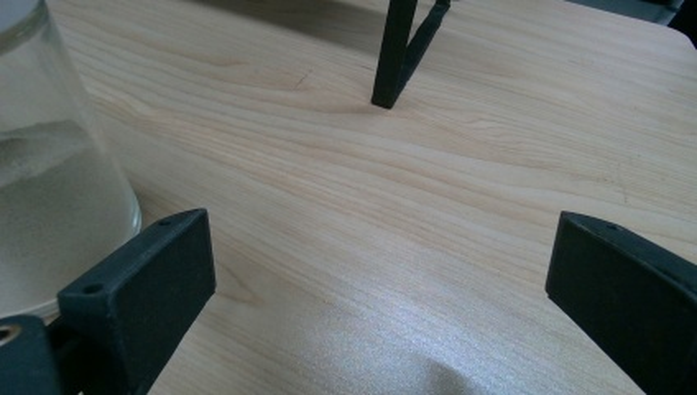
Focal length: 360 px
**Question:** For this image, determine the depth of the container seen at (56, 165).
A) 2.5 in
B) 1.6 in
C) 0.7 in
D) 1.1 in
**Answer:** A

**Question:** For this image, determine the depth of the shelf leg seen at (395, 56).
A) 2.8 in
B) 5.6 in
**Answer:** B

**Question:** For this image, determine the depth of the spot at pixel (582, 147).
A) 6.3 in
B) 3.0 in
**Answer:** A

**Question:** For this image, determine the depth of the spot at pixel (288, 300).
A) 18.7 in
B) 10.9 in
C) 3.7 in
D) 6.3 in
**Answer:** C

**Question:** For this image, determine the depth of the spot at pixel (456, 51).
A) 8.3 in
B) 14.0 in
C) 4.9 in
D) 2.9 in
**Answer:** A

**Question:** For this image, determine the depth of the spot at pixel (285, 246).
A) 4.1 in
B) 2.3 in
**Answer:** A

